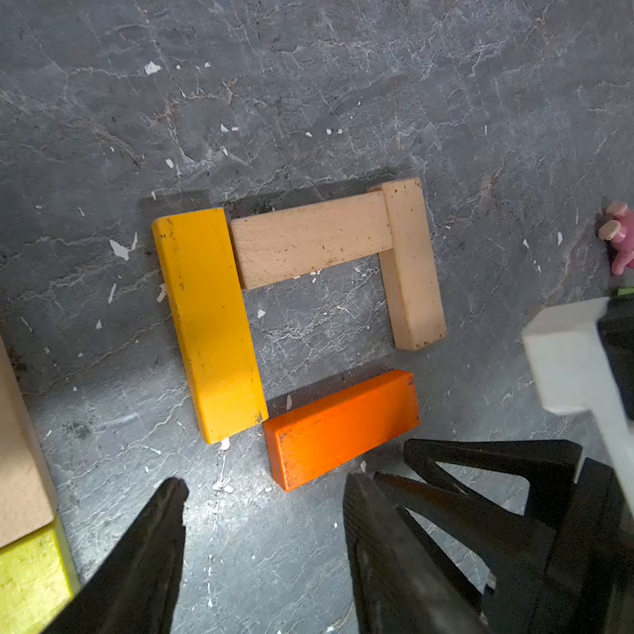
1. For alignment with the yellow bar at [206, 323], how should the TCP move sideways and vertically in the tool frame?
left by 0.024 metres, up by 0.015 metres
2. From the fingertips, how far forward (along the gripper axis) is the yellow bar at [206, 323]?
about 0.066 metres
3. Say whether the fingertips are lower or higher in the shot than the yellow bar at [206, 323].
lower
